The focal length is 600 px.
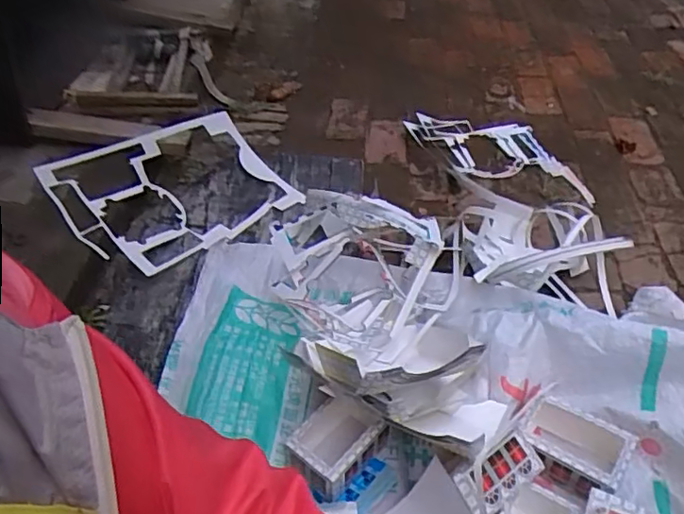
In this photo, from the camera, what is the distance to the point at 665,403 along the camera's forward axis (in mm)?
970

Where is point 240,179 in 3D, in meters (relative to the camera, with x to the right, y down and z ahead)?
(-0.246, -0.185, 1.457)

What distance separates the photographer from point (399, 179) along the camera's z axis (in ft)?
5.032

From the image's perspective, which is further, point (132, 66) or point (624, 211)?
point (132, 66)

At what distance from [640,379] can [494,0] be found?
181.1 centimetres

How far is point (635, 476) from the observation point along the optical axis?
36.83 inches

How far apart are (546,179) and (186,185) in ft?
2.930

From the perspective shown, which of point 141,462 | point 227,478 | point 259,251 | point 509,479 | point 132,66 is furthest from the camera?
point 132,66

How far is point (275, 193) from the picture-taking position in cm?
145.1

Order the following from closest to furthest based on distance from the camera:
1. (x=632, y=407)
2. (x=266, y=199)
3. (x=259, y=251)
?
(x=632, y=407) < (x=259, y=251) < (x=266, y=199)

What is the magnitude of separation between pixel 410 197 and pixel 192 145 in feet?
1.853

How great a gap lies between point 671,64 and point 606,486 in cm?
141.4

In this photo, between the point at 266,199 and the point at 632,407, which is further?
the point at 266,199

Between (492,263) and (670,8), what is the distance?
138.8cm

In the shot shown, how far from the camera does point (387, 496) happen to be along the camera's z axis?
939mm

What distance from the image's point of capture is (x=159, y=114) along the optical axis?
143.3 centimetres

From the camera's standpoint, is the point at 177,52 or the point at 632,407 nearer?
the point at 632,407

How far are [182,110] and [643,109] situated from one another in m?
1.237

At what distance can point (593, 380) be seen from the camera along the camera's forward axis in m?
1.005

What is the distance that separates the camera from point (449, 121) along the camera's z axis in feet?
5.525

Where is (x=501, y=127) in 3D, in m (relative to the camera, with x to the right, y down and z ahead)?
(0.435, -0.354, 1.648)

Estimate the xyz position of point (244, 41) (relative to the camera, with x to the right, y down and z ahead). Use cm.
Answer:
(-33.6, -74.6, 209.0)

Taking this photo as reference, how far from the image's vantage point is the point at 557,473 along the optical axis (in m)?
0.902
